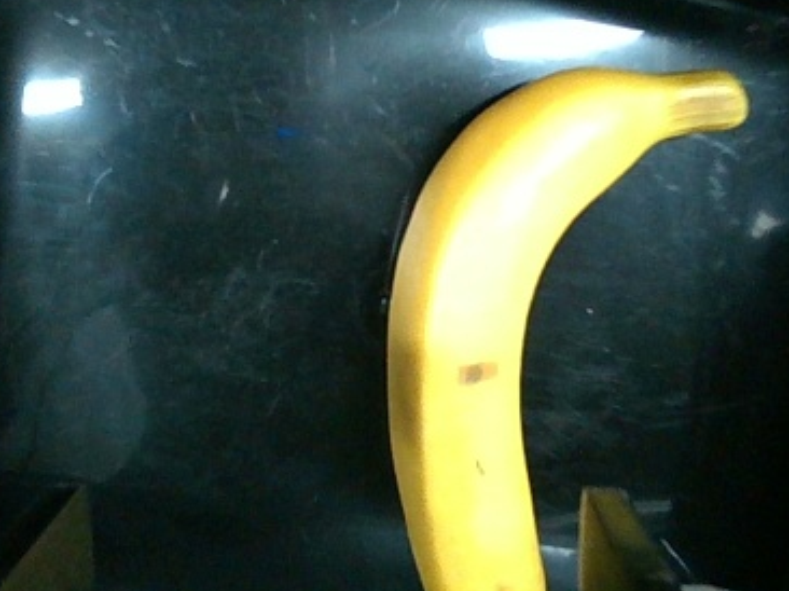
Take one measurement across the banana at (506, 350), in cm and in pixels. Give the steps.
Real size ~ 15.2 cm
Edges: (420, 576), (614, 71)
Apparent size = sqrt((614 - 420)**2 + (576 - 71)**2) = 541 px
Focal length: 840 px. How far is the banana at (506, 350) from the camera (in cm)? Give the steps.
Depth = focal length * real size / apparent size = 840 * 15.2 / 541 = 23.6 cm
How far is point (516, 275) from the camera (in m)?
0.222
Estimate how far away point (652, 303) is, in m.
0.266
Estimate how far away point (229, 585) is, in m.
0.265
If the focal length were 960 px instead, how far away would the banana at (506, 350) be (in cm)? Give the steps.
Depth = focal length * real size / apparent size = 960 * 15.2 / 541 = 27.0 cm
